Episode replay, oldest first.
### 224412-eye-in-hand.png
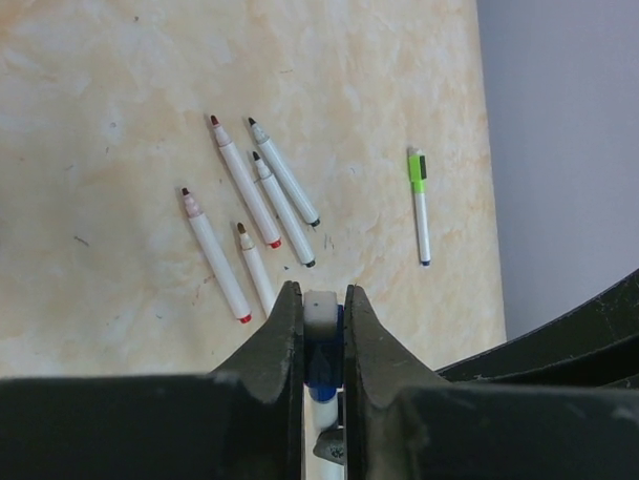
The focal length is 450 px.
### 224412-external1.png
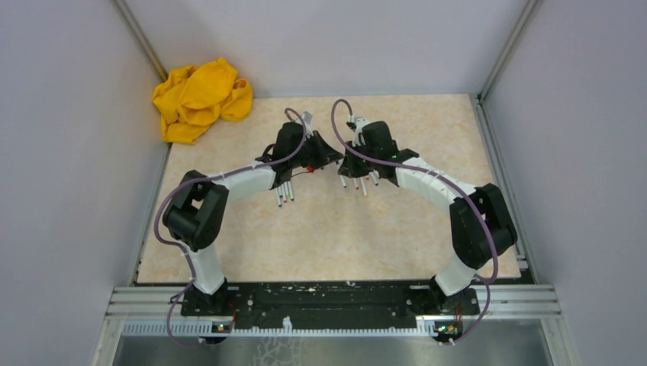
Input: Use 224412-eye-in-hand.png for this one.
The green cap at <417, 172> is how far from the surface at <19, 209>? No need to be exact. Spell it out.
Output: thirteen inches
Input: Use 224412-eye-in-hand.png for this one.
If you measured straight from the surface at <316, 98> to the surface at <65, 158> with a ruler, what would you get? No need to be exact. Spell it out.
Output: seven inches
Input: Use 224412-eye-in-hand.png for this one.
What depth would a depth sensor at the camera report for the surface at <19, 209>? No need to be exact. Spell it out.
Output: seven inches
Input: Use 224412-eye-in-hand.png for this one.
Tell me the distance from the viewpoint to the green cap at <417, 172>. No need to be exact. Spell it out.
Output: seventeen inches
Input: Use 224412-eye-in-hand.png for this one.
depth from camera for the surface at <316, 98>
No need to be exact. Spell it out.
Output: thirteen inches
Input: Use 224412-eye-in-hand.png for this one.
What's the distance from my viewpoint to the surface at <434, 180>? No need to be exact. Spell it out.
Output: nineteen inches
